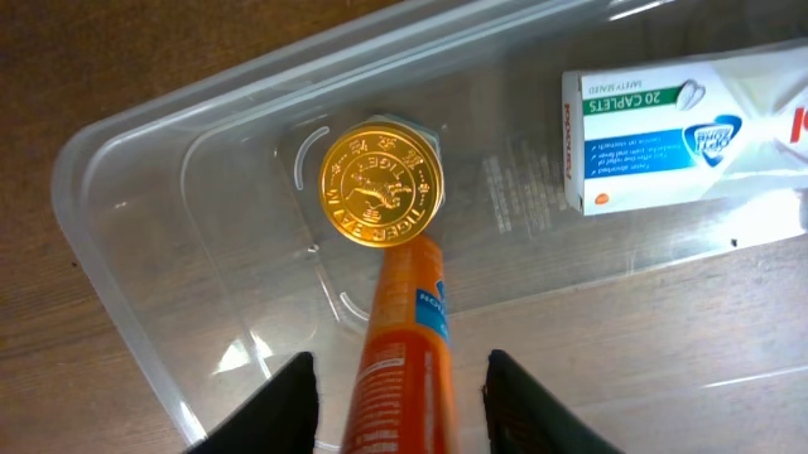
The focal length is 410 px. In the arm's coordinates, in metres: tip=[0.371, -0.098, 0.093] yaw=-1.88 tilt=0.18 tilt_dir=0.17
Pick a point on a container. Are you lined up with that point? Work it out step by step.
Container: pixel (234, 284)
Where the gripper would land: (421, 240)
Gap right in the picture ~ -0.096 m
Gap up in the picture ~ -0.029 m
Picture right, in the arm's axes = (cos(yaw), sin(yaw)) = (cos(-1.88), sin(-1.88)) = (-0.304, -0.953)
Picture up, in the arm's axes = (-sin(yaw), cos(yaw)) = (0.953, -0.304)
Move = gap right * picture right + gap up * picture up = -0.096 * (-0.304, -0.953) + (-0.029) * (0.953, -0.304) = (0.002, 0.100) m
Target = tip + move = (0.371, -0.098) + (0.002, 0.100) = (0.373, 0.002) m
Distance to move = sqrt(0.002**2 + 0.100**2) = 0.100 m
Lined up (within 0.02 m)? 0.100 >= 0.02, so no
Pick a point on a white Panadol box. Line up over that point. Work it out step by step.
White Panadol box: pixel (686, 130)
Where the gripper would land: (421, 240)
Gap right in the picture ~ 0.091 m
Gap up in the picture ~ 0.053 m
Picture right, in the arm's axes = (cos(yaw), sin(yaw)) = (cos(-1.88), sin(-1.88)) = (-0.304, -0.953)
Picture up, in the arm's axes = (-sin(yaw), cos(yaw)) = (0.953, -0.304)
Move = gap right * picture right + gap up * picture up = 0.091 * (-0.304, -0.953) + 0.053 * (0.953, -0.304) = (0.023, -0.103) m
Target = tip + move = (0.371, -0.098) + (0.023, -0.103) = (0.394, -0.201) m
Distance to move = sqrt(0.023**2 + (-0.103)**2) = 0.106 m
Already lined up (within 0.02 m)? 0.106 >= 0.02, so no
